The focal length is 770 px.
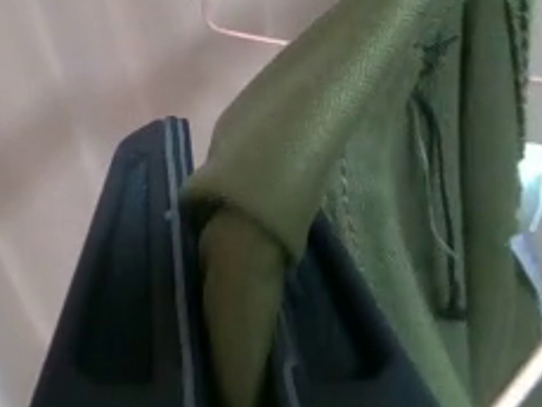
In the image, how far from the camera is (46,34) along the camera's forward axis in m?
0.617

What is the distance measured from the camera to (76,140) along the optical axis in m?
0.680

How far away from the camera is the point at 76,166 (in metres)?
0.691

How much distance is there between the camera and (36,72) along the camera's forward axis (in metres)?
0.625

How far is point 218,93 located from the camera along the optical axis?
2.511 ft

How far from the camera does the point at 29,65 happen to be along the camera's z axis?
61.8cm

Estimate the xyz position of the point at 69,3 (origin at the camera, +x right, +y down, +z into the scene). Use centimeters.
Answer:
(-16.9, -16.9, 62.2)

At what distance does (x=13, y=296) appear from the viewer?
0.702m

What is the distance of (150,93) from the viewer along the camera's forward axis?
712 mm

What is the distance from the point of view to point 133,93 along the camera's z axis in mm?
701
